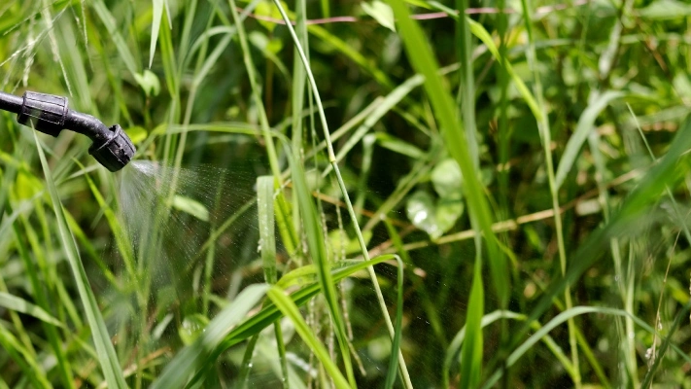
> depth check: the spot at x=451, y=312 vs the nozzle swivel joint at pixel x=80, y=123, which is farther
spot at x=451, y=312
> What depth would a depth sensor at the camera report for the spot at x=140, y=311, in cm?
89.5
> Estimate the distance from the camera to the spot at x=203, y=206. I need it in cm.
90.9
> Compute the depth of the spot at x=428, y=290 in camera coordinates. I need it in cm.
94.6
